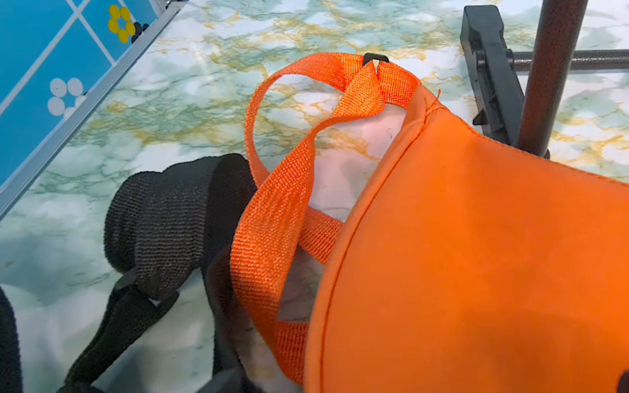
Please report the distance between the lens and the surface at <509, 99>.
It's roughly 21.3 centimetres from the lens.
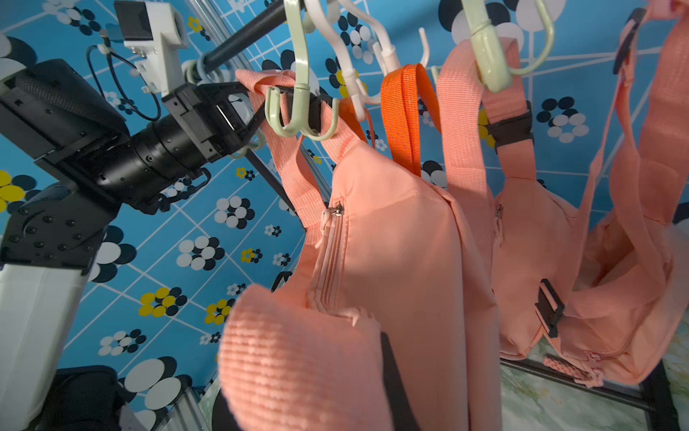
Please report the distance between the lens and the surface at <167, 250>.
It's roughly 64.3 centimetres from the lens.
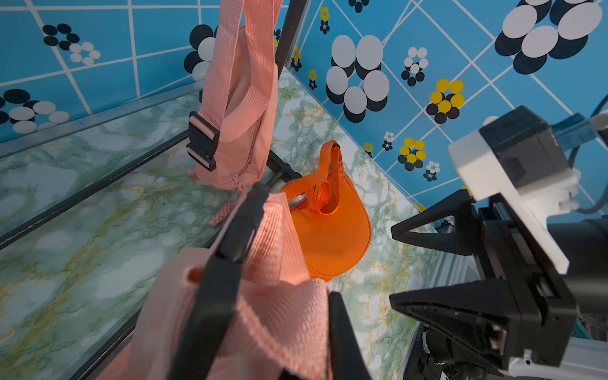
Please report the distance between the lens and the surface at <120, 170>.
It's roughly 39.9 centimetres from the lens.
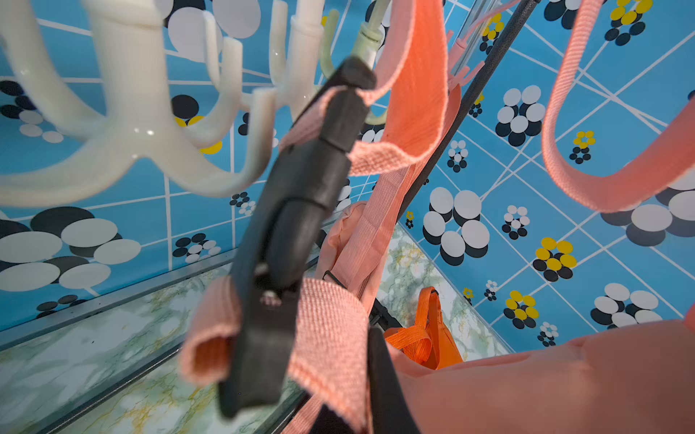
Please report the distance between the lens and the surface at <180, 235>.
It's roughly 46.1 centimetres from the lens.
